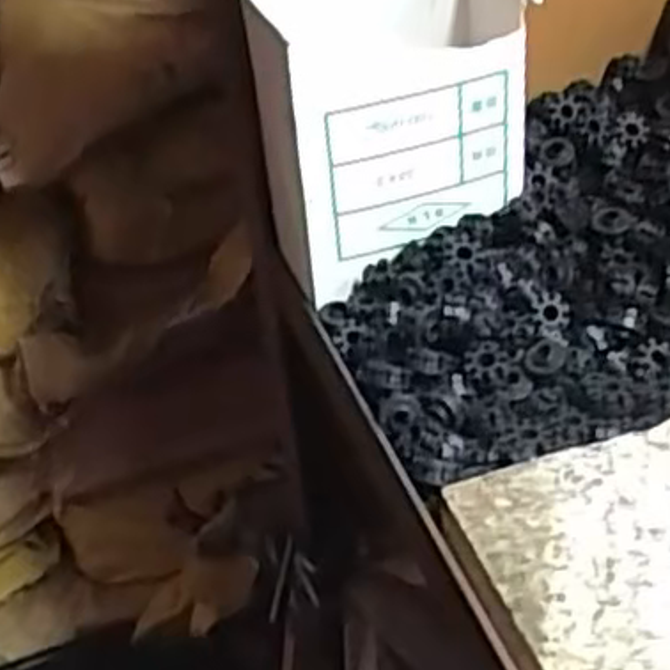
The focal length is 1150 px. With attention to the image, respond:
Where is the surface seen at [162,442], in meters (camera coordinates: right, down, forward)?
(-0.184, 0.113, 1.237)

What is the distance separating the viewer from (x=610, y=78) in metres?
0.64

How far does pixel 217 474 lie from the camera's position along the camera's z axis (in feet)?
4.21

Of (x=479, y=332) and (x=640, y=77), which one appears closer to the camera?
(x=479, y=332)

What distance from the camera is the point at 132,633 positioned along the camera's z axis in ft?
4.30

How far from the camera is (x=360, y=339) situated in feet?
1.76

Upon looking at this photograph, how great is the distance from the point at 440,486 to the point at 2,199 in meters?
0.71

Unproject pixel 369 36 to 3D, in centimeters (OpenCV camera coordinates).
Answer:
(1.6, -13.9, 52.6)

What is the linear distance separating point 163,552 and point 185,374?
23.9 centimetres

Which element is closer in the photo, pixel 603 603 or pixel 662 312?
pixel 603 603

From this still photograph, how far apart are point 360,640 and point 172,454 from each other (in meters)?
0.46

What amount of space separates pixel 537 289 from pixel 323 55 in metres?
0.15

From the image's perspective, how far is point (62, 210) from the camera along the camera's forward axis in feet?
3.47

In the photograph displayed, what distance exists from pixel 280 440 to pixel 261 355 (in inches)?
5.49

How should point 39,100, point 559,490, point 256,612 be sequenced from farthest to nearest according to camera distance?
point 256,612, point 39,100, point 559,490

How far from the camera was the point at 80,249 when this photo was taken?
1113 mm

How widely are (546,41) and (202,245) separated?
20.74 inches

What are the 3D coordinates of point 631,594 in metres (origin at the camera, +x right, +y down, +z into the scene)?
(0.101, 0.087, 0.400)

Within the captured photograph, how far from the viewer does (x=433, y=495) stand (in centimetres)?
45.6

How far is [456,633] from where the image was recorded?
826mm

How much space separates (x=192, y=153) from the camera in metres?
0.99

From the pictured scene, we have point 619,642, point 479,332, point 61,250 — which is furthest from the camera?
point 61,250

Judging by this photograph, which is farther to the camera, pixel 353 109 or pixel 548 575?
pixel 353 109
